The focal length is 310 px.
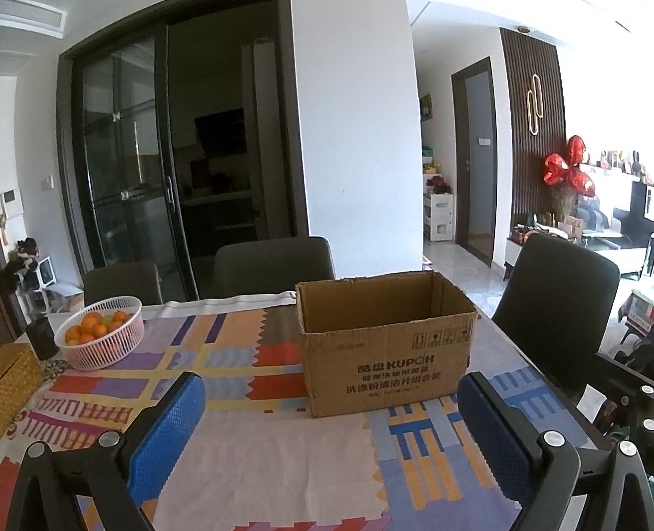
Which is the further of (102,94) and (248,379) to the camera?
(102,94)

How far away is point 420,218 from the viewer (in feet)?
5.035

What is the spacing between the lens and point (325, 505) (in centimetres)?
26.1

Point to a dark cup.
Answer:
[43,337]

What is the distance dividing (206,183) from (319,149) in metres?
2.510

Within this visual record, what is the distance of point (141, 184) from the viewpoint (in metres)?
1.515

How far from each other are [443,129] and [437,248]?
1545 millimetres

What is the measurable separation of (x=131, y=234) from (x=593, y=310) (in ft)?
7.181

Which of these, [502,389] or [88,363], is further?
[88,363]

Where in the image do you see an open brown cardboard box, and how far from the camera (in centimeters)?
(384,341), 35.1 centimeters

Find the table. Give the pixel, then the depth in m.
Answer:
(293, 463), 0.321 m

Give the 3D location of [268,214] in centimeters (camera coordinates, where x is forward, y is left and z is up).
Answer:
(173.0, 33.5, 29.4)

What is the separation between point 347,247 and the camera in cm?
156.6

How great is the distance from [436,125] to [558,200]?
207.2 centimetres

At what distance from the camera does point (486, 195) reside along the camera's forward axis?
3.167 metres

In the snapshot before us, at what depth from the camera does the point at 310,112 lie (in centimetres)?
133.2

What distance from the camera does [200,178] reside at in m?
3.405

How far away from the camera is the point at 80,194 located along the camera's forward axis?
1.462 meters

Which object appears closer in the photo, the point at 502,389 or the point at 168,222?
the point at 502,389

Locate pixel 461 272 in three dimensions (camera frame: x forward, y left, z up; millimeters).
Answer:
(2725, -1279, -53)
